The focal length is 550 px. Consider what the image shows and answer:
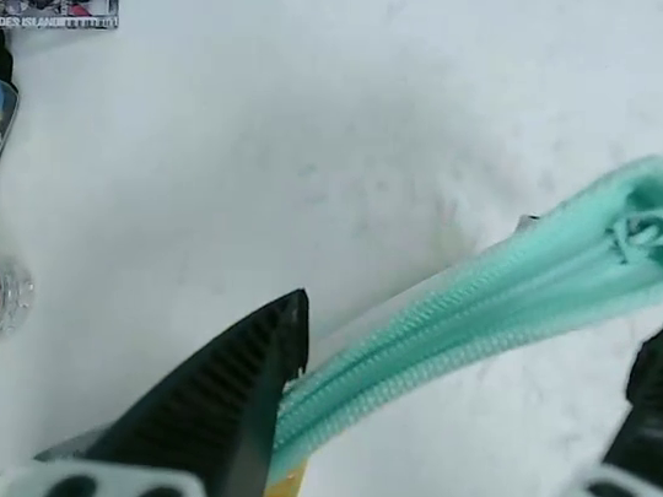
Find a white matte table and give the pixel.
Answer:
[307,120]

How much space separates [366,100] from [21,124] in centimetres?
27.3

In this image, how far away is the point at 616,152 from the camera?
304 mm

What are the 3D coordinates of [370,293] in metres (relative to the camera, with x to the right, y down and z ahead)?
(0.023, 0.027, 0.334)

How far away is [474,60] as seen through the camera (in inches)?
13.21

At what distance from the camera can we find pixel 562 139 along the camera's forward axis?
314 mm

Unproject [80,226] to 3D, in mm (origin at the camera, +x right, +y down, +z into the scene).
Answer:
(-180, -16, 402)

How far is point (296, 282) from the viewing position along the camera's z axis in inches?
13.71

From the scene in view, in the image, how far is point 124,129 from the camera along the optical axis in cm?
40.3

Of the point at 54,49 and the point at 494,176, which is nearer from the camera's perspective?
the point at 494,176

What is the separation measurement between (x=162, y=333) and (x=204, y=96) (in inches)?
6.52

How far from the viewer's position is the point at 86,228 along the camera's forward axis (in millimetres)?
399

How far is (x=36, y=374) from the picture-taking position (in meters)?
0.393

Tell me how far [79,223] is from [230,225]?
119 millimetres

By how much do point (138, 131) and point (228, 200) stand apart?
92 millimetres

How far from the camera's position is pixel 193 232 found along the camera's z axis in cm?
37.5

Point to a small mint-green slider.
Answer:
(640, 232)
